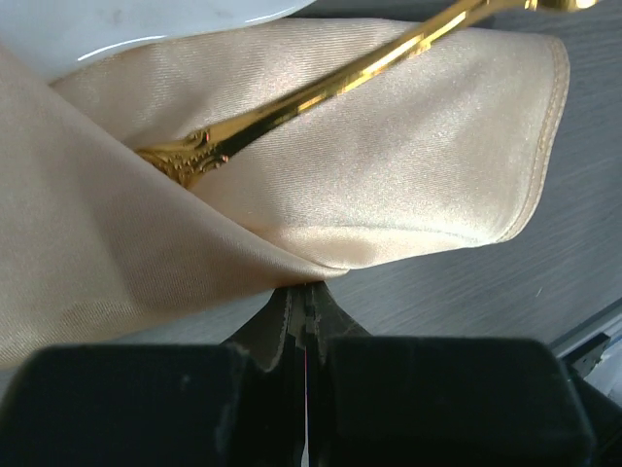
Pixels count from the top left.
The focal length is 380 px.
Of the surface at (151, 30) and the surface at (261, 390), the one nearer the lens is the surface at (261, 390).
Judging by eye, the surface at (203, 184) is 11 centimeters from the camera.
In camera coordinates, the surface at (261, 213) has a depth of 12 centimeters.
The distance from the camera to the surface at (305, 239) is 13 centimeters.
From where the picture was taken, the surface at (294, 31) is about 11 centimeters away.
